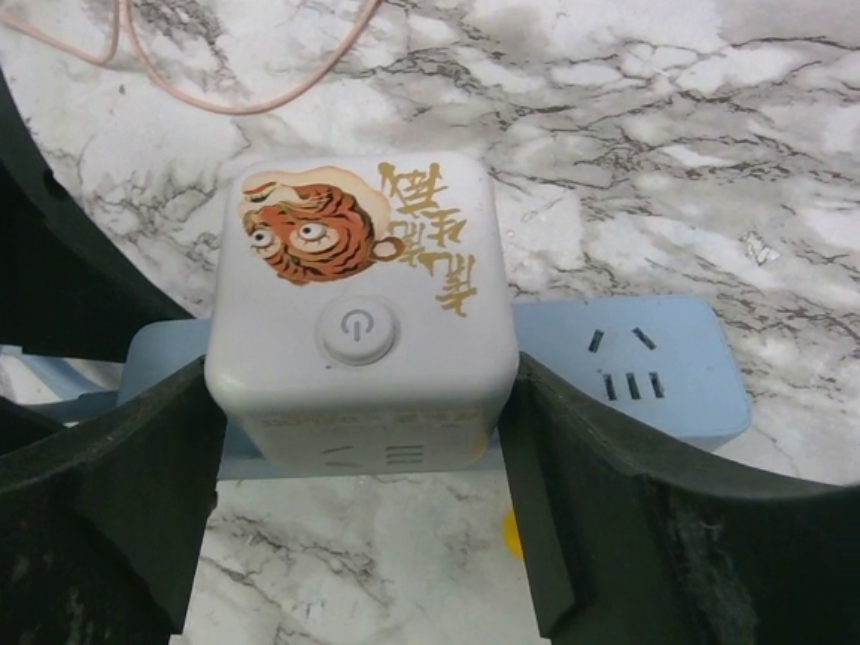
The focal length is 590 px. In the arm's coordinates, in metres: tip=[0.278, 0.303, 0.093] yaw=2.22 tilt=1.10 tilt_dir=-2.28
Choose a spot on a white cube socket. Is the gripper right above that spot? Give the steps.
White cube socket: pixel (364, 353)
Spot straight below the gripper: (364, 368)
Gap right in the picture ≈ 0.021 m
Gap up in the picture ≈ 0.000 m
Picture right, in the arm's axes = (cos(yaw), sin(yaw)) = (cos(2.22), sin(2.22)) = (-0.605, 0.797)
Picture up, in the arm's axes = (-sin(yaw), cos(yaw)) = (-0.797, -0.605)
Move = gap right × picture right + gap up × picture up = 0.021 × (-0.605, 0.797) + 0.000 × (-0.797, -0.605) = (-0.013, 0.017) m
Goal = tip + move = (0.278, 0.303) + (-0.013, 0.017) = (0.265, 0.320) m
Length of the move = √((-0.013)² + 0.017²) = 0.021 m
Lined up (within 0.02 m)? 0.021 ≥ 0.02, so no
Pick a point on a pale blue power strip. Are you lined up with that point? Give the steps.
Pale blue power strip: pixel (653, 358)
Spot straight below the gripper: (364, 368)
Gap right in the picture ≈ 0.068 m
Gap up in the picture ≈ 0.002 m
Picture right, in the arm's axes = (cos(yaw), sin(yaw)) = (cos(2.22), sin(2.22)) = (-0.605, 0.797)
Picture up, in the arm's axes = (-sin(yaw), cos(yaw)) = (-0.797, -0.605)
Move = gap right × picture right + gap up × picture up = 0.068 × (-0.605, 0.797) + 0.002 × (-0.797, -0.605) = (-0.043, 0.053) m
Goal = tip + move = (0.278, 0.303) + (-0.043, 0.053) = (0.235, 0.356) m
Length of the move = √((-0.043)² + 0.053²) = 0.068 m
Lined up (within 0.02 m)? 0.068 ≥ 0.02, so no
